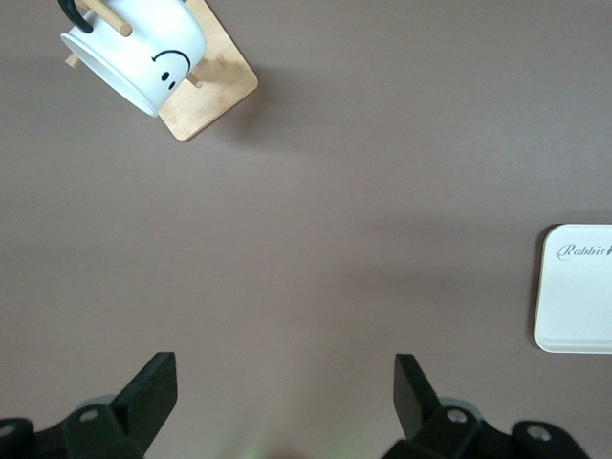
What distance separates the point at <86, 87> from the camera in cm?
59.3 centimetres

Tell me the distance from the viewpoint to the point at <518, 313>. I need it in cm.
62.6 centimetres

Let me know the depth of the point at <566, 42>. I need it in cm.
55.3 centimetres

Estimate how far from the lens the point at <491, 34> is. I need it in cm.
55.5 centimetres

